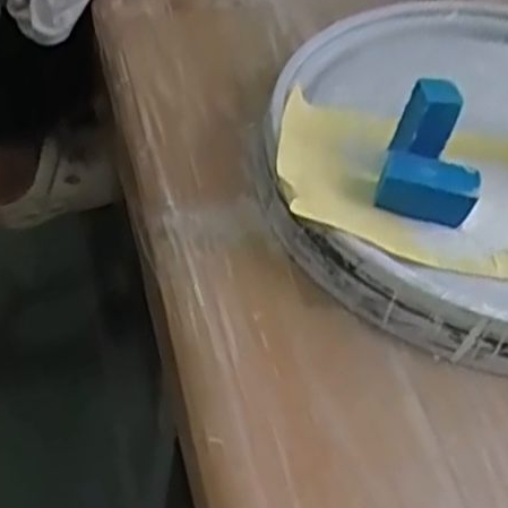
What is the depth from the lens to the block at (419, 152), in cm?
45.0
